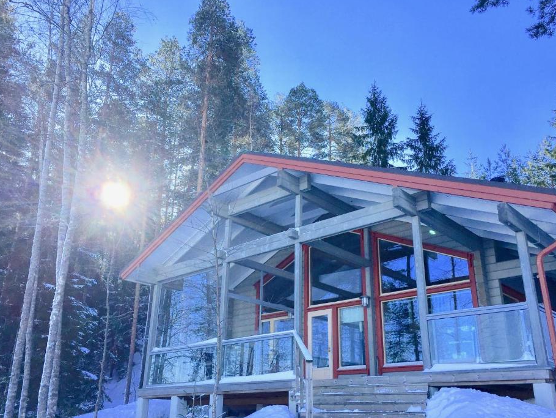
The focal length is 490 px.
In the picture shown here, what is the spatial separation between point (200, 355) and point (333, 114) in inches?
837

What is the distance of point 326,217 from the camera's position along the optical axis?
11.6m

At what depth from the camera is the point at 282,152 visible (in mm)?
26844

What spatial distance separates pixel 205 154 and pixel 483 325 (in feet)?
49.0

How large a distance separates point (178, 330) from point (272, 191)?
523 centimetres

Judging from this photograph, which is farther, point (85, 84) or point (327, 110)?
point (327, 110)

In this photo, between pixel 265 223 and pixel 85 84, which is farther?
pixel 265 223

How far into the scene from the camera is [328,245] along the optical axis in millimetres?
9291

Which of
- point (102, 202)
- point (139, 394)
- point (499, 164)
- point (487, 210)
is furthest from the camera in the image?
point (499, 164)

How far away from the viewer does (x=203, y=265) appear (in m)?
10.9

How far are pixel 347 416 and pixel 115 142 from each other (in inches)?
686

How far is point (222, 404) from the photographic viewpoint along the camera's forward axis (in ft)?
32.1

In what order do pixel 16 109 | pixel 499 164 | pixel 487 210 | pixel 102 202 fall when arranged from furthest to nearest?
pixel 499 164 → pixel 102 202 → pixel 16 109 → pixel 487 210

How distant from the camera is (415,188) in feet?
24.7

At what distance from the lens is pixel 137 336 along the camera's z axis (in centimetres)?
2437

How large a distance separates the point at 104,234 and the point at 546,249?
62.3 feet

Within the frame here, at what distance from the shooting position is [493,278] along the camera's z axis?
9076 mm

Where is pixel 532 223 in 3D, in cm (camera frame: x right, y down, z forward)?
(369, 21, 706)

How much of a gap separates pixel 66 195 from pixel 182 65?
43.1 feet

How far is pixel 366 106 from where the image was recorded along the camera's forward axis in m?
26.8

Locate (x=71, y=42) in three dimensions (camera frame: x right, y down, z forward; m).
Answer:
(-4.09, -3.28, 9.66)

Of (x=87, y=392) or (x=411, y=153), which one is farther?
(x=411, y=153)

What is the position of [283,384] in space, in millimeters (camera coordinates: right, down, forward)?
(97, 2935, 8089)
